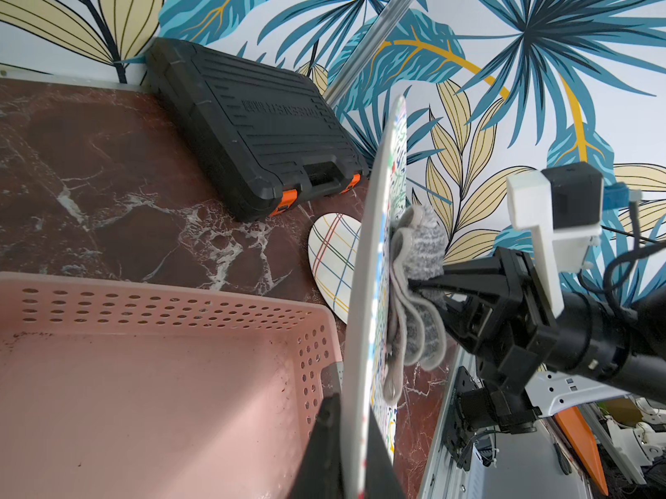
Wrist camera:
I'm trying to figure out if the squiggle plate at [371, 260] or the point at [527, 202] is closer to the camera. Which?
squiggle plate at [371, 260]

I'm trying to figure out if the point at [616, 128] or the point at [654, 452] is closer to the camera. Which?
point at [616, 128]

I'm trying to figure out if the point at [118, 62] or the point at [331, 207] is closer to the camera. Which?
point at [118, 62]

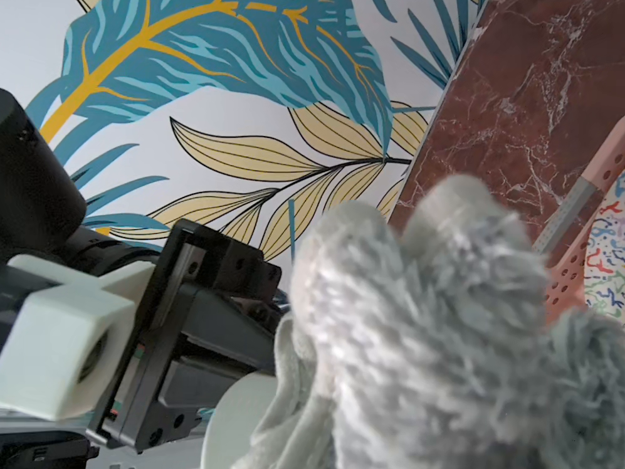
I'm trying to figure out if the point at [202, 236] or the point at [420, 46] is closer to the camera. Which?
point at [202, 236]

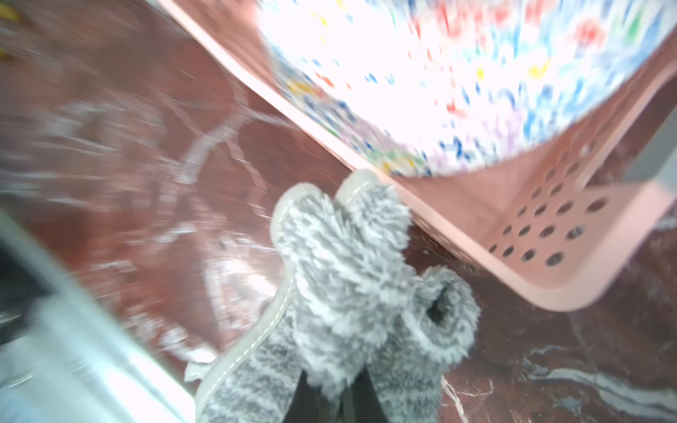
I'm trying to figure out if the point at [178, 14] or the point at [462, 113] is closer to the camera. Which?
point at [178, 14]

